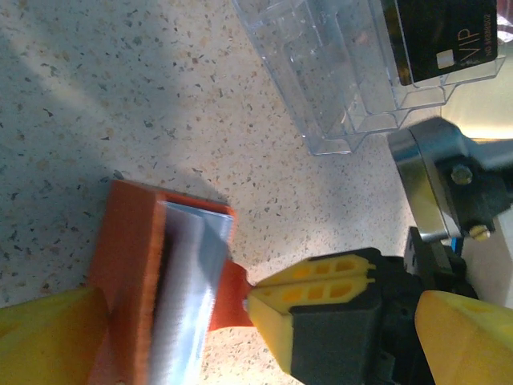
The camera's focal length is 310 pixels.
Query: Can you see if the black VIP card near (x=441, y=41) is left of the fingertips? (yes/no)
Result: No.
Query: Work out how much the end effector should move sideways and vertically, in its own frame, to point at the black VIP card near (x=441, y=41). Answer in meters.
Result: Right 0.107 meters / up 0.069 meters.
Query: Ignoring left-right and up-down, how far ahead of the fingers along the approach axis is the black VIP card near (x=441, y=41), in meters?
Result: 0.142 meters.
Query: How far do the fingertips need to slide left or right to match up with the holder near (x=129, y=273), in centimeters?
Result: Left 4.1 centimeters.
